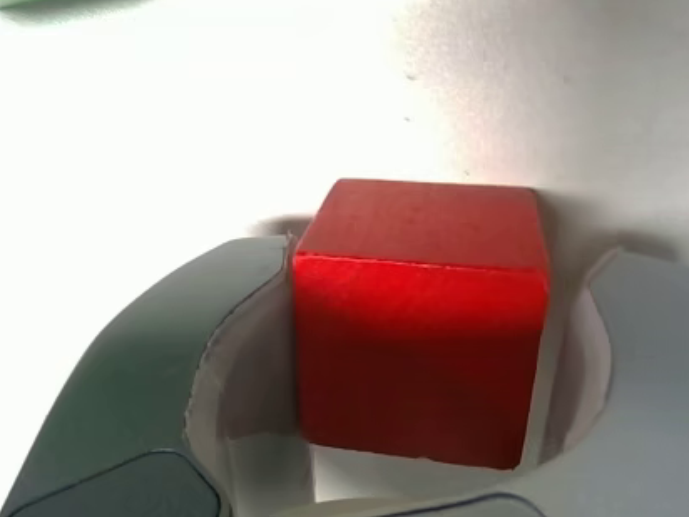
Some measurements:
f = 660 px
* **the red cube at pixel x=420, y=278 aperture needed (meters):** 0.039
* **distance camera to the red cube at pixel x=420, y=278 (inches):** 4.0
